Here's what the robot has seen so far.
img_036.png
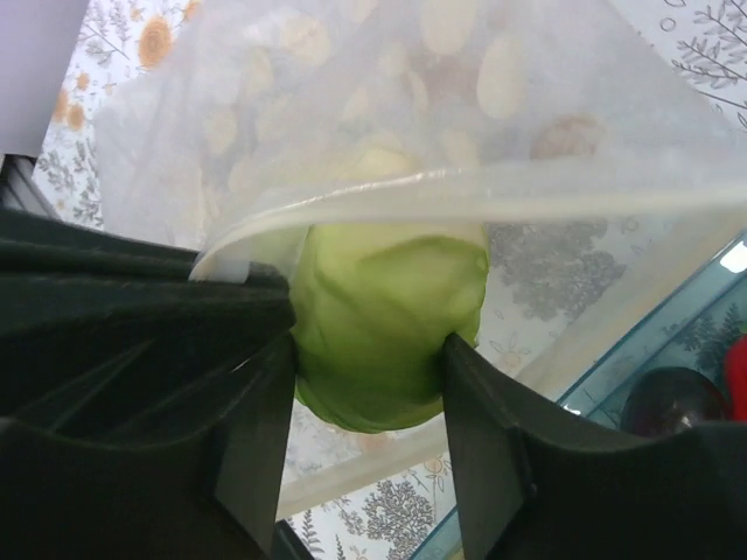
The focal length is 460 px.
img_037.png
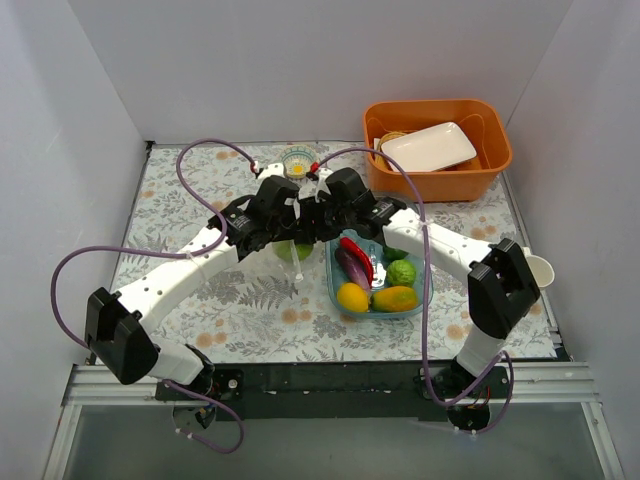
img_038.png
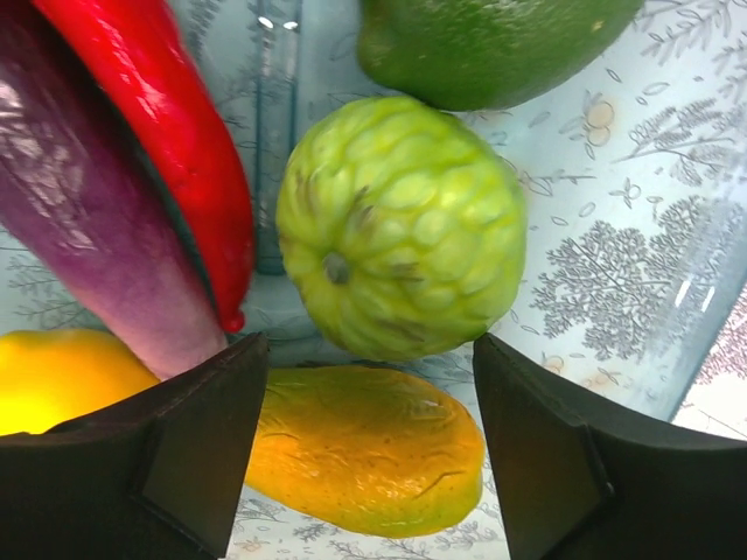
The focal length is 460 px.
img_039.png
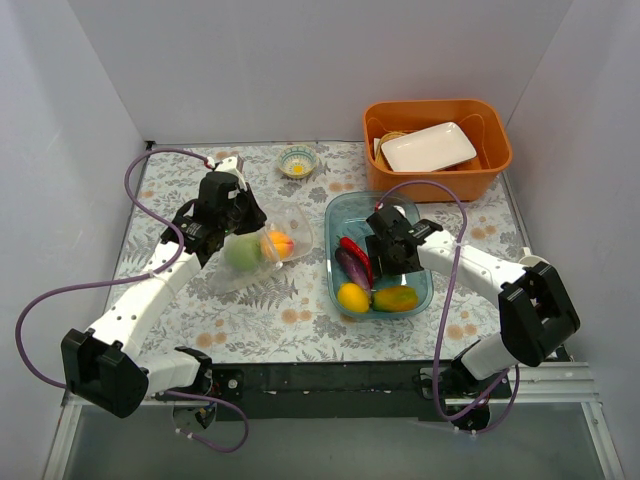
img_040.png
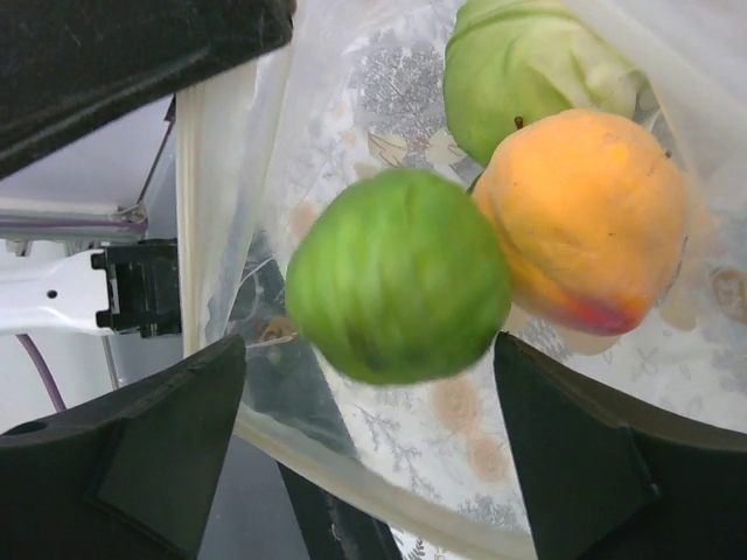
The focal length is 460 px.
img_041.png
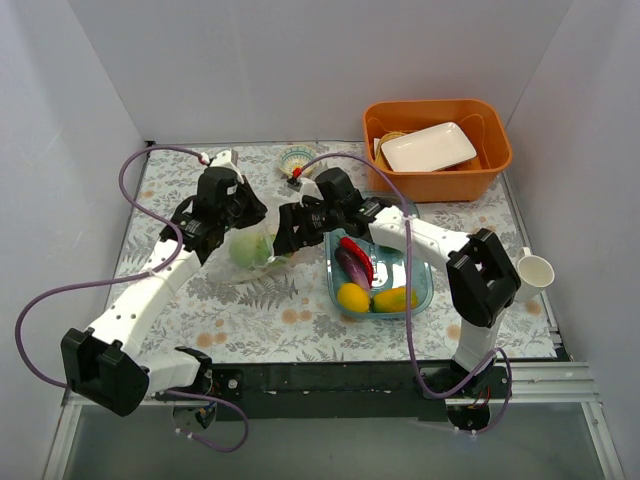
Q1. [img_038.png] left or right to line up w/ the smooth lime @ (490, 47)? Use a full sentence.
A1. To grasp the smooth lime @ (490, 47), the jaws have to slide right.

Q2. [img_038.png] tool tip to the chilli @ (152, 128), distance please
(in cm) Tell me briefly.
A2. Straight-line range from the fingertips to the chilli @ (152, 128): 9.1 cm.

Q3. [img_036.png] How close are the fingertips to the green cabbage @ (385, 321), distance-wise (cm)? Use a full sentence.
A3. From the end effector fingertips to the green cabbage @ (385, 321) it is 2.9 cm.

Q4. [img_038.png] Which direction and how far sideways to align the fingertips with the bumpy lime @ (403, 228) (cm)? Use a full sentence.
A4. I need to move sideways to line up with the bumpy lime @ (403, 228), and the move is 0.8 cm to the right.

